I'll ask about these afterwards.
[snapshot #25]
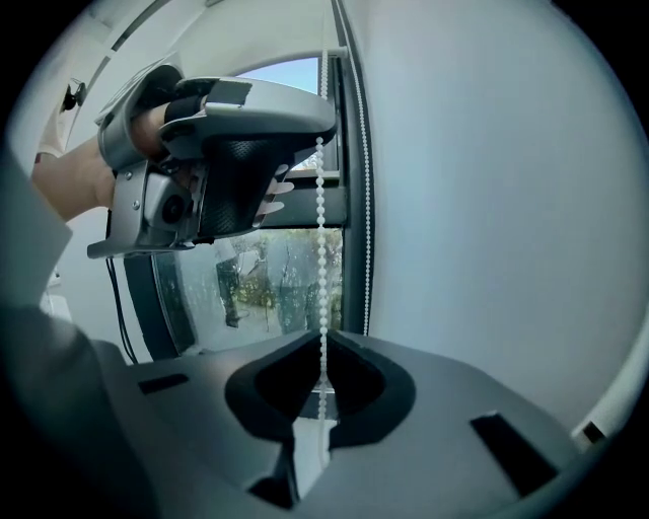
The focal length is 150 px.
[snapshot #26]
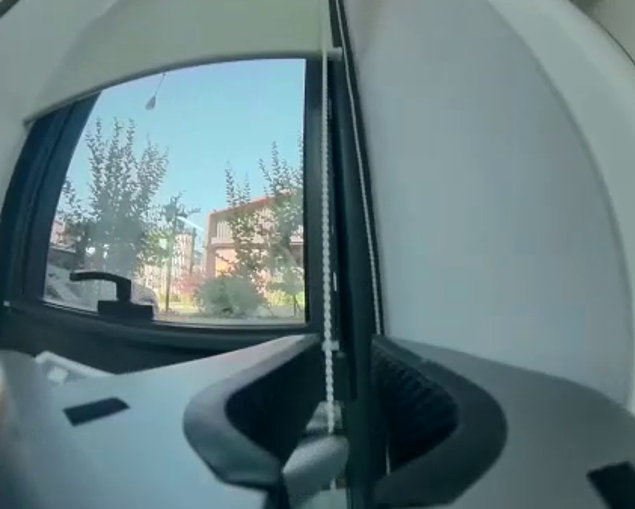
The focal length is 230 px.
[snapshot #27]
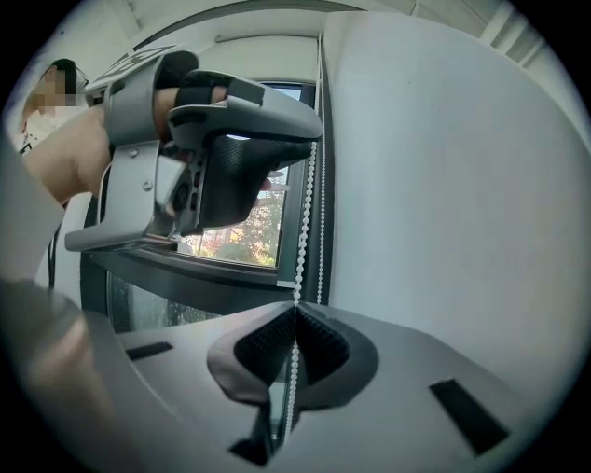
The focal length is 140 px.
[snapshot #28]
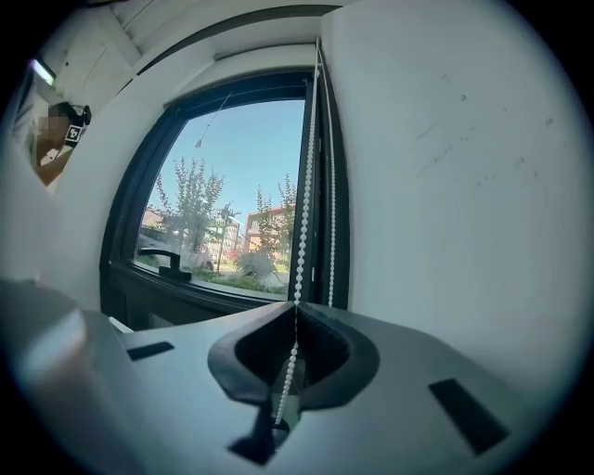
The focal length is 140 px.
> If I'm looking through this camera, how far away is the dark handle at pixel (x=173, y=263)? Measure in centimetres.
Somewhere near 28.8 centimetres.
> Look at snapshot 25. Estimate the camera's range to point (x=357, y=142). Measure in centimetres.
19.5 centimetres.
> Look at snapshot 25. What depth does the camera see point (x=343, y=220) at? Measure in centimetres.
Looks like 26.7 centimetres.
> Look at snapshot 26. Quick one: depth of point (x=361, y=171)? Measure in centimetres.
About 27.2 centimetres from the camera.
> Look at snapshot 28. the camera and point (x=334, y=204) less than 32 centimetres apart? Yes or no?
yes
